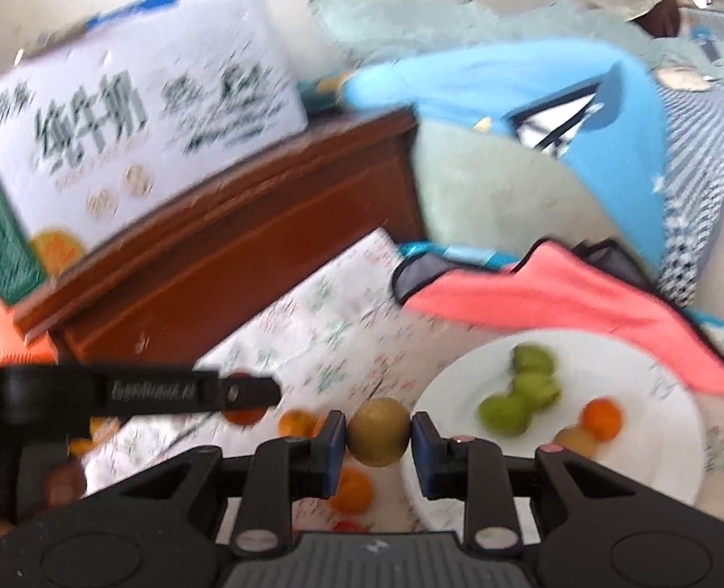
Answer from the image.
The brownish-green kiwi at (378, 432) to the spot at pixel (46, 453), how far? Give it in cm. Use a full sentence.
A string stretched from the brownish-green kiwi at (378, 432) to the spot at pixel (46, 453) would measure 12.9 cm.

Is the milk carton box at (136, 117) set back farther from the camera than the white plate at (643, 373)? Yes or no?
yes

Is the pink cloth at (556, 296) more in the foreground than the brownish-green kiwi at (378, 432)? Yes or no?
no

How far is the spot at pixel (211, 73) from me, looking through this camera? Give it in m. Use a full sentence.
Relative to the camera, the spot at pixel (211, 73) sits at a depth of 0.369 m.

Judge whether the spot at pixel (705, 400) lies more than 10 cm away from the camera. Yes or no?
yes

